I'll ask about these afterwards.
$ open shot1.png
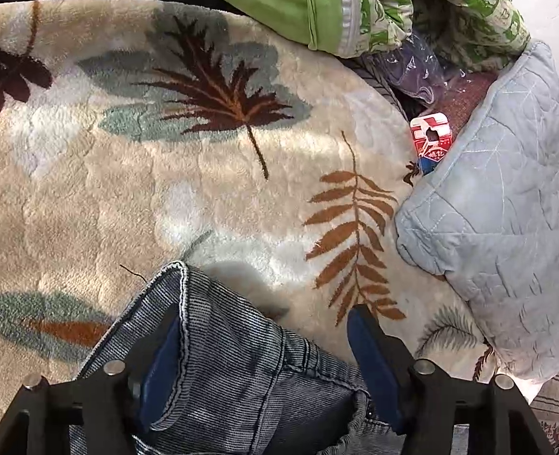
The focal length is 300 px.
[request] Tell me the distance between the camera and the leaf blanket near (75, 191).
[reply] Roughly 118 millimeters from the viewpoint.
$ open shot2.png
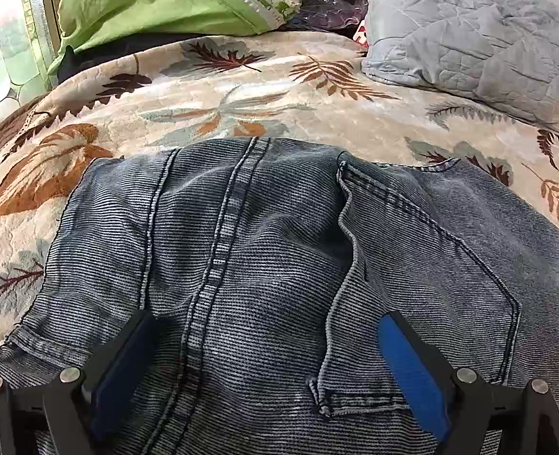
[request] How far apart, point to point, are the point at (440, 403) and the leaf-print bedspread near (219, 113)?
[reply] Approximately 295 millimeters.
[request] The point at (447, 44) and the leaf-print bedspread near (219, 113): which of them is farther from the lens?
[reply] I'd go with the point at (447, 44).
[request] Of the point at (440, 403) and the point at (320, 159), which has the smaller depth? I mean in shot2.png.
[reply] The point at (440, 403) is closest.
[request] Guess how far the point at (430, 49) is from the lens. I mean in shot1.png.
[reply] I'd estimate 338 millimeters.
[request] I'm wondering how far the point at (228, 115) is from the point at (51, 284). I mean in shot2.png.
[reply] Best guess: 228 millimeters.
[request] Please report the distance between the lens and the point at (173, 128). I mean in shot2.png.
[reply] Its depth is about 259 millimeters.
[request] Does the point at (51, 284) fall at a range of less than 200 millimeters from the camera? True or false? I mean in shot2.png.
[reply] true
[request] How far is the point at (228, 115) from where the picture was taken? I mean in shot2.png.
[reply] Estimated at 278 millimeters.
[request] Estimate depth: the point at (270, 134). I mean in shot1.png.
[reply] It's roughly 210 millimeters from the lens.
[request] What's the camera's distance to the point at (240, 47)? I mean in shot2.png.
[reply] Its depth is about 417 millimeters.
